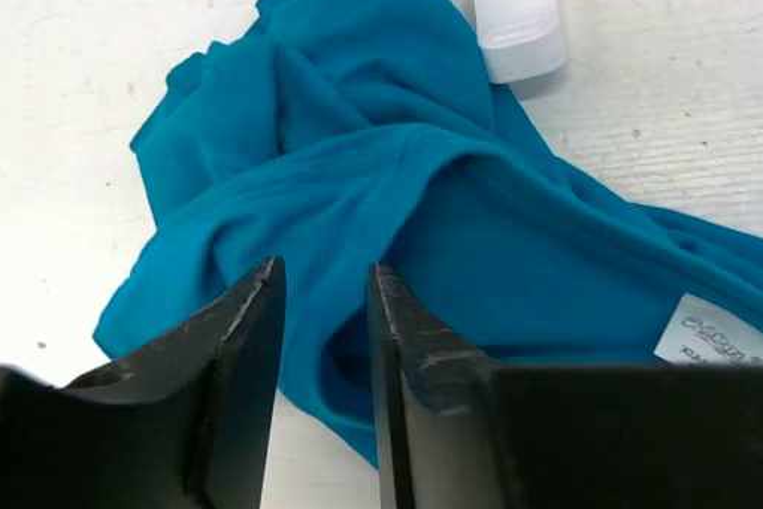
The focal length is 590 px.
Q: What is the lateral distance, with direction, from the gripper tips to the cloth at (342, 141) (cm)?
A: 0.4 cm right.
Q: Left/right offset of the white label with respect to the end effector?
1) 10.3 cm left 2) 10.3 cm right
A: 2) 10.3 cm right
Q: What's the forward offset of the cloth from the fingertips along the tool axis?
1) 10.3 cm 2) 5.0 cm 3) 20.9 cm
A: 2) 5.0 cm
